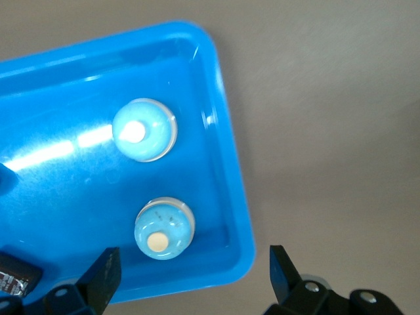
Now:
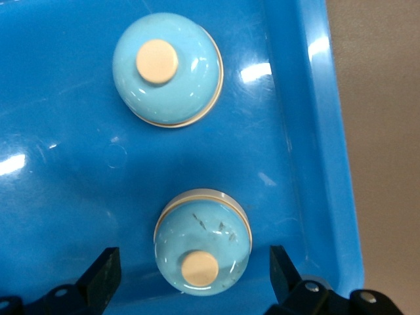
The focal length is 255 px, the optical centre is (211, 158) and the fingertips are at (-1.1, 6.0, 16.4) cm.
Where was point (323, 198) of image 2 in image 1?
[229, 202]
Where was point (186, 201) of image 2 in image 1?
[153, 205]
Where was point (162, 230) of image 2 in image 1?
[139, 221]
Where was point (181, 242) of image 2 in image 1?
[148, 228]
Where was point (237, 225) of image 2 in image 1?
[181, 218]
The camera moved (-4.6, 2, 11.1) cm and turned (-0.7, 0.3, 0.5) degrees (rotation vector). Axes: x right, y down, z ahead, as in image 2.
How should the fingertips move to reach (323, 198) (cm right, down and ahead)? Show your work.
Same point in image 1: (229, 202)
Lens distortion: small
With the camera's turn undone = (229, 202) rotated by (0.7, -0.3, -0.5) degrees = (228, 199)
Shift in x = 228 - 323 = -95 px
Pixels from centre = 228 - 211 = 17 px
Depth = (focal length * move right - pixels from centre * move ahead) / shift = (255 * (-4.6) - 17 * 11.1) / (-95) = (-1173 - 188.7) / (-95) = -1361.7 / (-95) = 14.3 cm
Right of the camera = (x - centre x) * depth / focal length = (323 - 211) * 14.3 / 255 = 6.3 cm
Down from the camera = (y - centre y) * depth / focal length = (198 - 158) * 14.3 / 255 = 2.2 cm
Offset = (right, down, depth) - fingertips = (6.3, 2.2, 14.3) - (-1.1, 6.0, 16.4) = (7.4, -3.8, -2.1) cm
Between the fingers? no
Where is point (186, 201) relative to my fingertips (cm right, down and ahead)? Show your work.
Same point in image 1: (153, 205)
Lens distortion: small
With the camera's turn undone = (153, 205) rotated by (0.7, -0.3, -0.5) degrees = (152, 202)
Shift in x = 152 - 186 = -34 px
Pixels from centre = 152 - 211 = -59 px
Depth = (focal length * move right - pixels from centre * move ahead) / shift = (255 * (-4.6) - (-59) * 11.1) / (-34) = (-1173 - (-654.9)) / (-34) = -518.1 / (-34) = 15.2 cm
Right of the camera = (x - centre x) * depth / focal length = (186 - 211) * 15.2 / 255 = -1.5 cm
Down from the camera = (y - centre y) * depth / focal length = (201 - 158) * 15.2 / 255 = 2.6 cm
Offset = (right, down, depth) - fingertips = (-1.5, 2.6, 15.2) - (-1.1, 6.0, 16.4) = (-0.4, -3.4, -1.2) cm
Between the fingers? no
